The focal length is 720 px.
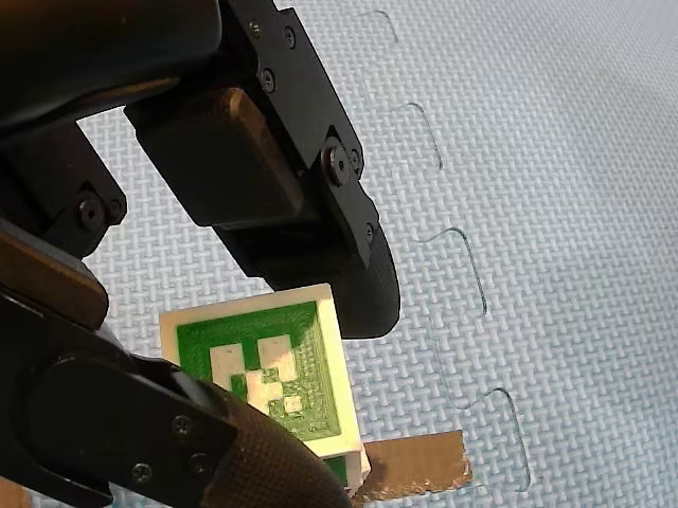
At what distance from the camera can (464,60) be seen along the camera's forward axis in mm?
307

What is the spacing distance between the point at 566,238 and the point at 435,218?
2.15 inches

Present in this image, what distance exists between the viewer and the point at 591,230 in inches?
10.35

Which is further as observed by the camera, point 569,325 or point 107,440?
point 569,325

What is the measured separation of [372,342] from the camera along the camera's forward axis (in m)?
0.231

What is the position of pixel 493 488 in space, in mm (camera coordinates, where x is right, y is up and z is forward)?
(64, -62, 207)

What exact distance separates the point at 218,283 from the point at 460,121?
0.415 feet

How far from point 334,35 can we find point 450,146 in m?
0.079

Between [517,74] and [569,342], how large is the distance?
14.0cm

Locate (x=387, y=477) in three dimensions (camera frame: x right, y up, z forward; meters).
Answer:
(0.030, -0.056, 0.207)

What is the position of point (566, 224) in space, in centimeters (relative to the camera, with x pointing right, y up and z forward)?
(11.0, 2.6, 26.3)

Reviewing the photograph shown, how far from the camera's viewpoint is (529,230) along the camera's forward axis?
0.851ft

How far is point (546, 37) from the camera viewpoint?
32.7cm

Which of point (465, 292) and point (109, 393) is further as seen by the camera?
point (465, 292)

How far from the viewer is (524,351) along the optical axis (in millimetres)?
233

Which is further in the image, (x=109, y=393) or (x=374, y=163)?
(x=374, y=163)

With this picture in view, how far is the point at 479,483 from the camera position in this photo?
0.682 feet

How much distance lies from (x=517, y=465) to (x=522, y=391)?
2.6 centimetres

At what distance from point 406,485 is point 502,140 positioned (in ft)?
0.503

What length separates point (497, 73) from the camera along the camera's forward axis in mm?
305

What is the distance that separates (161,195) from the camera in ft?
0.834
